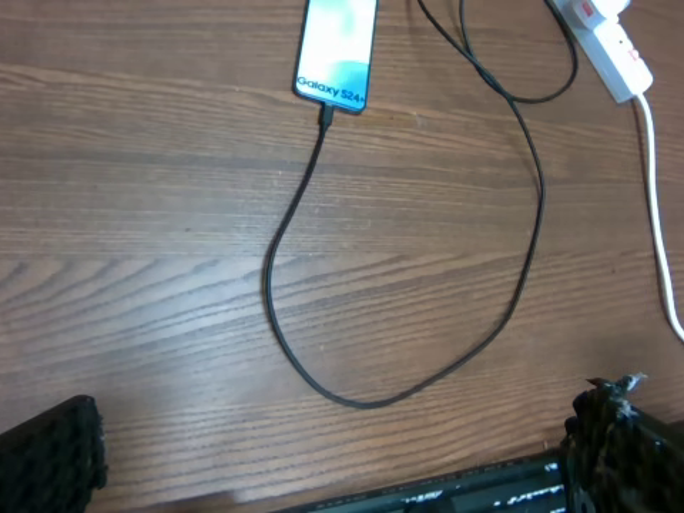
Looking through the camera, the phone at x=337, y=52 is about 466 mm away.
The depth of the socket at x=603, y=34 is 605 mm.
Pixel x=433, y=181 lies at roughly 486 mm from the camera.
